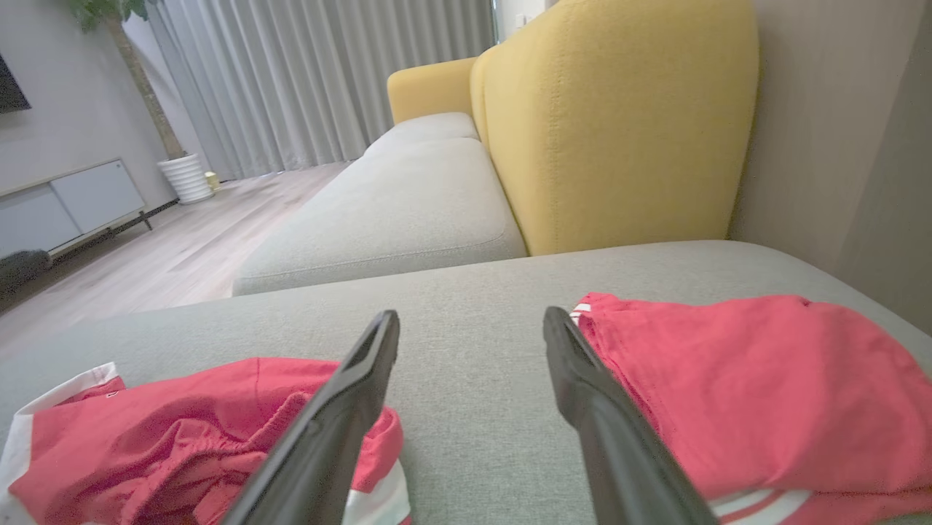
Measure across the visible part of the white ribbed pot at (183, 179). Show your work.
Real size ≈ 28.0 cm
Edges: (171, 185), (204, 171)
Apparent size = sqrt((204 - 171)^2 + (185 - 171)^2) = 36 px
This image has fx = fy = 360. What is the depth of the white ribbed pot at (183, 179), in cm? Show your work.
Depth = focal length * real size / apparent size = 360 * 28.0 / 36 = 280.0 cm
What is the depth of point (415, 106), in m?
2.650
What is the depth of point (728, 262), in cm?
40.1
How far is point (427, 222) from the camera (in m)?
0.682
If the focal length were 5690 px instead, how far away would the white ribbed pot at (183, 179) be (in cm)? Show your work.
Depth = focal length * real size / apparent size = 5690 * 28.0 / 36 = 4425.6 cm
